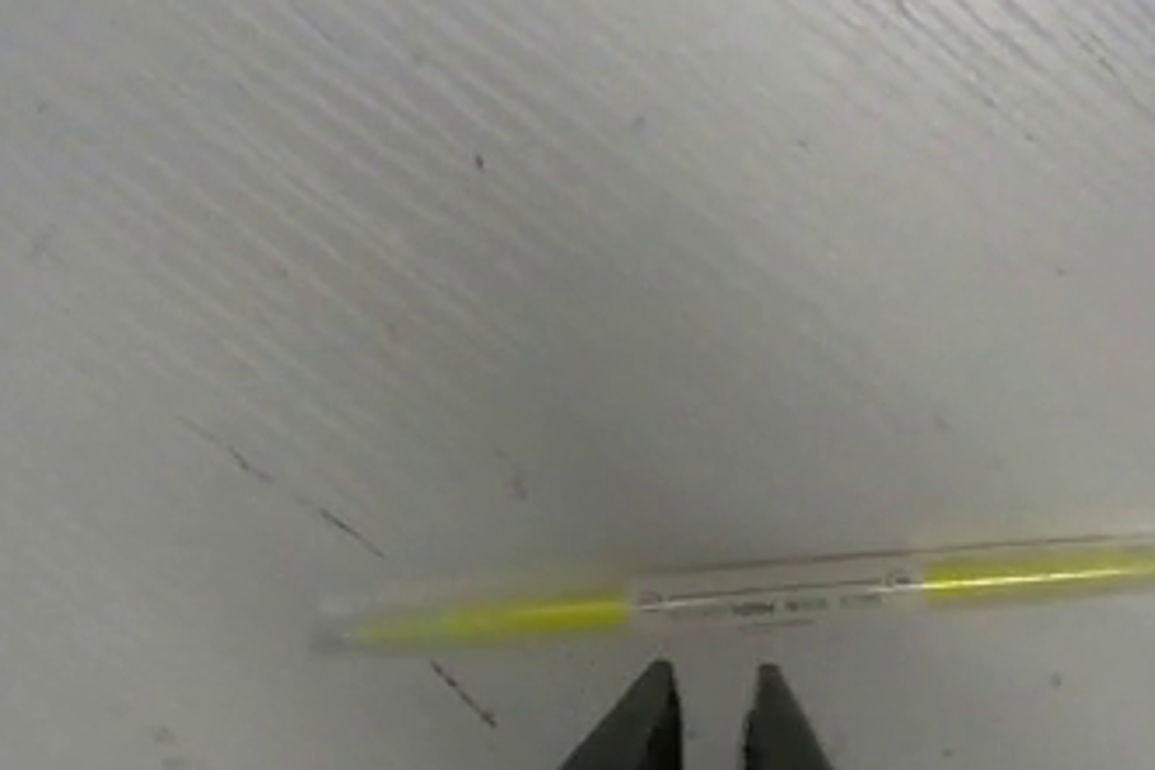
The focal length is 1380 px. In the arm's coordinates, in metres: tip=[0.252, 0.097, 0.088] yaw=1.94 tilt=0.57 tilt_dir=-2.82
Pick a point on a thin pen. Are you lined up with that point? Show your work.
Thin pen: at (771, 586)
Going straight down, the gripper lands at: (719, 489)
Error right in the image ≈ 0.008 m
Error up in the image ≈ -0.017 m
Image right, in the arm's axes = (cos(yaw), sin(yaw)) = (cos(1.94), sin(1.94)) = (-0.361, 0.933)
Image up, in the arm's axes = (-sin(yaw), cos(yaw)) = (-0.933, -0.361)
Move = error right × image right + error up × image up = 0.008 × (-0.361, 0.933) + (-0.017) × (-0.933, -0.361) = (0.013, 0.014) m
New position = tip + move = (0.252, 0.097) + (0.013, 0.014) = (0.265, 0.111) m
Distance to move = √(0.013² + 0.014²) = 0.019 m
Lined up (within 0.02 m)? 0.019 < 0.02, so yes
